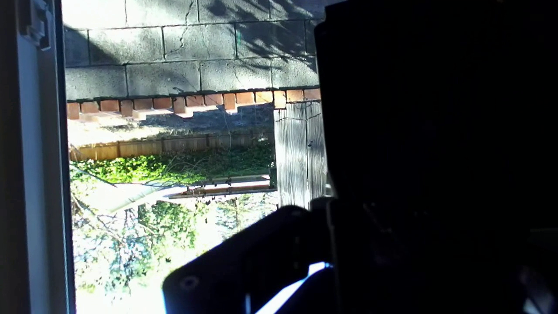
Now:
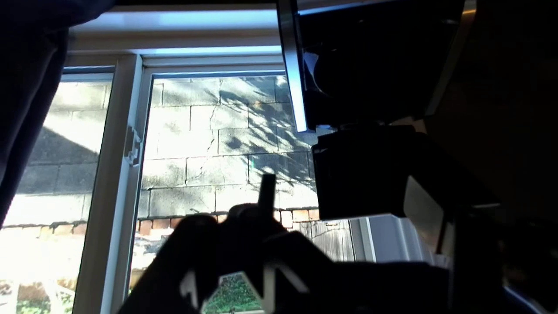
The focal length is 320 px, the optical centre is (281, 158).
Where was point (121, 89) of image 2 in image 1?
out of view
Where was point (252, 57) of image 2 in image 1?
out of view
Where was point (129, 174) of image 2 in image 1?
[38, 63]
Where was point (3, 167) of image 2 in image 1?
out of view
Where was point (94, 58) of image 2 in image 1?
out of view
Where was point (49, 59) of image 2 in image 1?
out of view
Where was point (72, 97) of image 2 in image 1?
out of view
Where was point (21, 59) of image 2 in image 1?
out of view
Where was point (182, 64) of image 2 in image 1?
out of view
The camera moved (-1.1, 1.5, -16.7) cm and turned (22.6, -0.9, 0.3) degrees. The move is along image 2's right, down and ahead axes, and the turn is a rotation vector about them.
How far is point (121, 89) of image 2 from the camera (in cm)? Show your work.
Match in image 1: out of view, so can't triangulate
Depth by eye ~ 59.2 cm
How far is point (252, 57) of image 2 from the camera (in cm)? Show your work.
Match in image 1: out of view, so can't triangulate
Depth by eye ~ 68.1 cm
